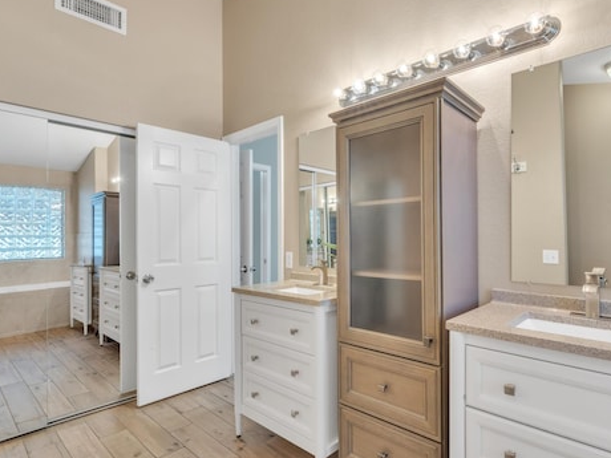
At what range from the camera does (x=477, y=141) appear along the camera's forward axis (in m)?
1.72

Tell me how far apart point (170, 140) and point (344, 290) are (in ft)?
6.58

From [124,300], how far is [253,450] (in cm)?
156

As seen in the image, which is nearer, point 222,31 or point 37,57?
point 37,57

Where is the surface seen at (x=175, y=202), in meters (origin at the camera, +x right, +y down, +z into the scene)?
(-0.99, -0.20, 3.01)

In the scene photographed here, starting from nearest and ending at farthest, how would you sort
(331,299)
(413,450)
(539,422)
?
(539,422) < (413,450) < (331,299)

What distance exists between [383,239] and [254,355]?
1.07m

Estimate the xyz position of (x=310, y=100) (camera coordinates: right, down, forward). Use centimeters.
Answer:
(5, -93, 267)

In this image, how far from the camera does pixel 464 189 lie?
158cm

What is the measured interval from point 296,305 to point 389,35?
167 centimetres

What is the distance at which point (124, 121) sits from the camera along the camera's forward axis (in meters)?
2.96

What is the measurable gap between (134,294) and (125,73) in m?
1.68

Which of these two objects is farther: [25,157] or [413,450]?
[25,157]

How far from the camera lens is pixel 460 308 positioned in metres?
1.53

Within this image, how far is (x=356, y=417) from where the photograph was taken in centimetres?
167

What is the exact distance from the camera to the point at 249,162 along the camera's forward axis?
350cm

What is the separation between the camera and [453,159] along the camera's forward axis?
1496 mm

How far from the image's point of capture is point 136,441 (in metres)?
2.31

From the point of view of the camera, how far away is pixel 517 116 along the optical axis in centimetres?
160

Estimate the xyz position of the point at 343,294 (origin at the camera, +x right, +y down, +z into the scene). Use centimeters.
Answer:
(19, 32, 174)

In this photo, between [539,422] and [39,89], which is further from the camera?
[39,89]

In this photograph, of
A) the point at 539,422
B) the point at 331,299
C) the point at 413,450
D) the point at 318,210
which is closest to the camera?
the point at 539,422

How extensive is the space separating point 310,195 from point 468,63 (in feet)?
4.29
